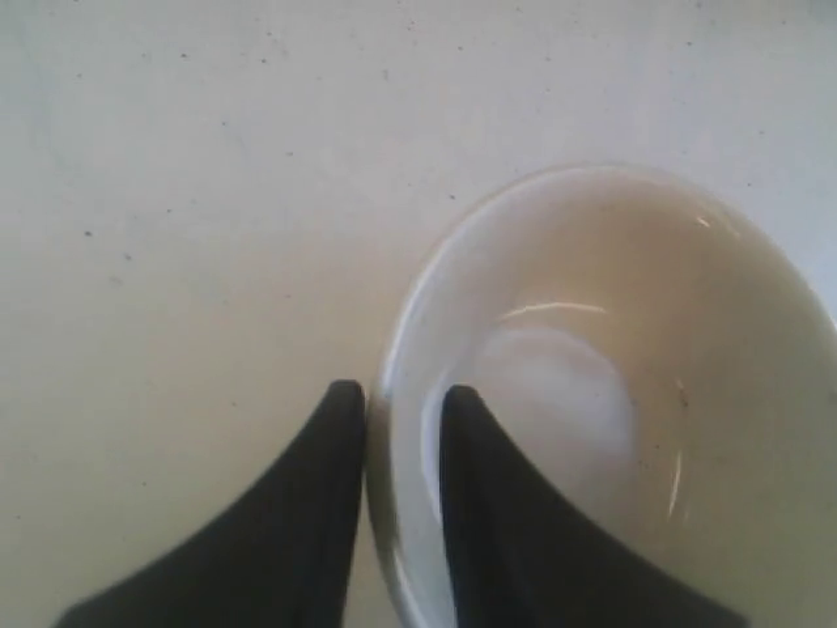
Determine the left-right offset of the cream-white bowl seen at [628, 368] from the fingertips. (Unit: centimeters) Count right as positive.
+5.7
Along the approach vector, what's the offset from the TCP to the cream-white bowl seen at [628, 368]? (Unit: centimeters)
5.0
